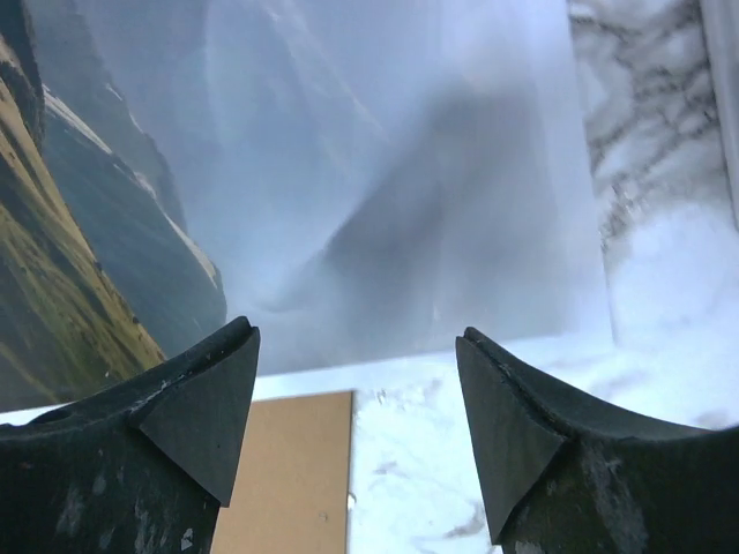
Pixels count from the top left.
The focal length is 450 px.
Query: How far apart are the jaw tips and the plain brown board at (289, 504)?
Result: 0.139 metres.
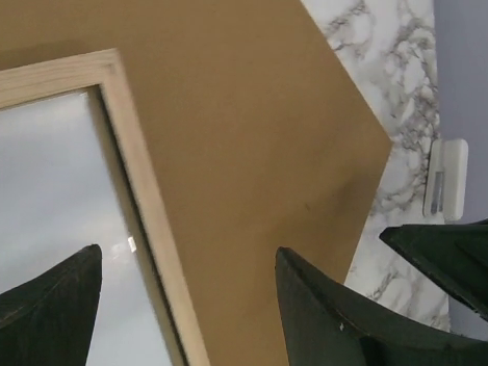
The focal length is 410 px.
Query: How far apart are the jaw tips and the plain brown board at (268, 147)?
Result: 0.198 metres.
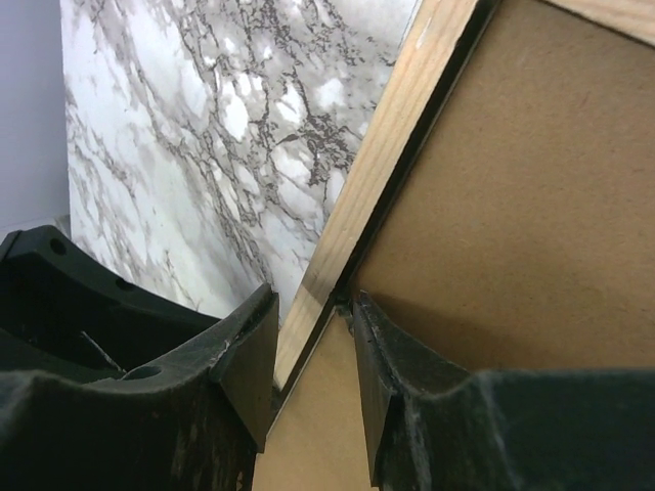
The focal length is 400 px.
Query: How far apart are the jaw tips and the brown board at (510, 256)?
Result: 0.070 metres.
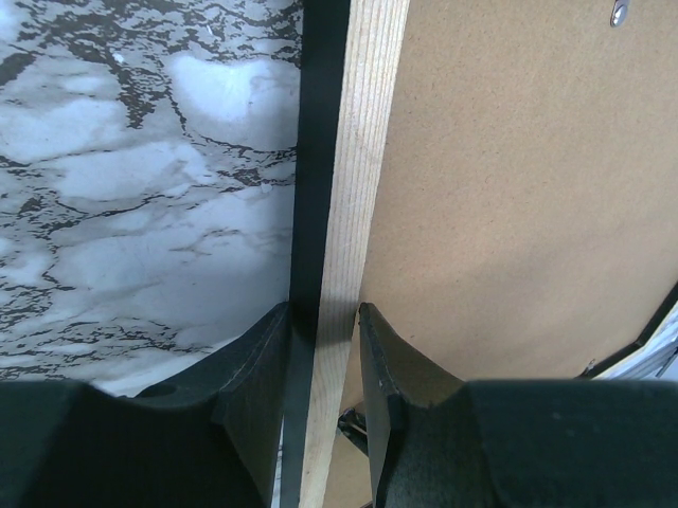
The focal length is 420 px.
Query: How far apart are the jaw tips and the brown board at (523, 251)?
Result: 0.110 metres.
